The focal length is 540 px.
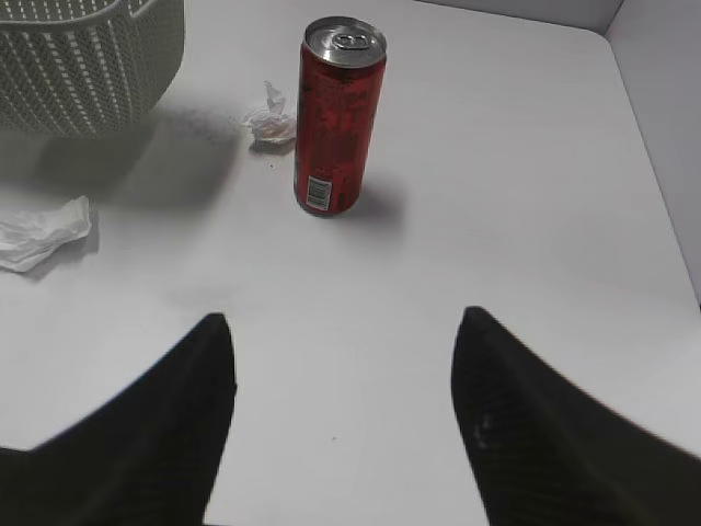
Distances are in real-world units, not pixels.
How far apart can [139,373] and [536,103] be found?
458 millimetres

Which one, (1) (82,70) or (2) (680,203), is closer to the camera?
(1) (82,70)

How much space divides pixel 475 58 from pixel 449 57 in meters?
0.030

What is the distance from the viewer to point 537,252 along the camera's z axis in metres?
0.448

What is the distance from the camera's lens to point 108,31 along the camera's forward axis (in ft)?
1.053

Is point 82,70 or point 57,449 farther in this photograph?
point 82,70

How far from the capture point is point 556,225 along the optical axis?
1.539ft

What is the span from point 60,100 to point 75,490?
35.0 cm

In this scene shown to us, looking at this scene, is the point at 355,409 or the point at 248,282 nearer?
the point at 355,409

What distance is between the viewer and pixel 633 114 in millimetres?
576

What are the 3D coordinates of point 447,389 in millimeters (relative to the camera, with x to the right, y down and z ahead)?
(64, 99, 366)

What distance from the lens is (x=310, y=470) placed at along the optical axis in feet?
1.066

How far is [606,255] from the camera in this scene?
454mm

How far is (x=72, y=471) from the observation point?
0.065 metres

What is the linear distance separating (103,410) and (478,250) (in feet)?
1.271

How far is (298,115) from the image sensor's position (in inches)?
15.13

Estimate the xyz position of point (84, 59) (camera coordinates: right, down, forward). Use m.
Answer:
(-0.163, -0.111, 0.329)
